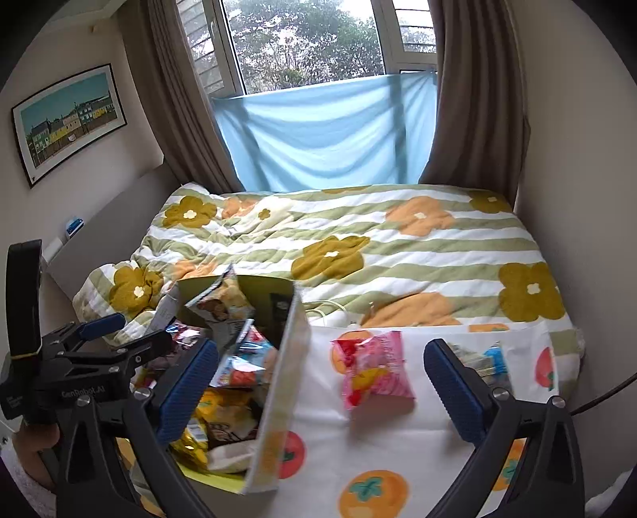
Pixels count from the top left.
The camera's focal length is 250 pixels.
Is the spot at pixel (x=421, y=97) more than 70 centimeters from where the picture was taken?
yes
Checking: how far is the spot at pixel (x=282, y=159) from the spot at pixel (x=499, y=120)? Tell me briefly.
Close to 130.0 centimeters.
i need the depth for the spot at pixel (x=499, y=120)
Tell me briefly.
I'd say 79.0 centimeters.
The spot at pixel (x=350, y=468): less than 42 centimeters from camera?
yes
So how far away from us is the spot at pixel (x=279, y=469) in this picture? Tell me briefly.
25.5 centimeters or so.
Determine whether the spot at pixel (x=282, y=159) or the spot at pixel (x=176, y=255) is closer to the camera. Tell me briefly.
Closer: the spot at pixel (x=176, y=255)
